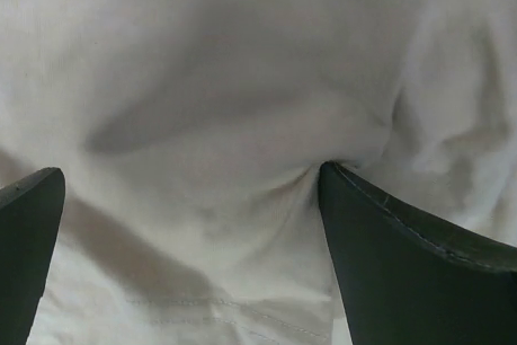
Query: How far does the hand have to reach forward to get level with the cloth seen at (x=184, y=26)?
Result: 1.1in.
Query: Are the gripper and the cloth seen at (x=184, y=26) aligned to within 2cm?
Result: No.
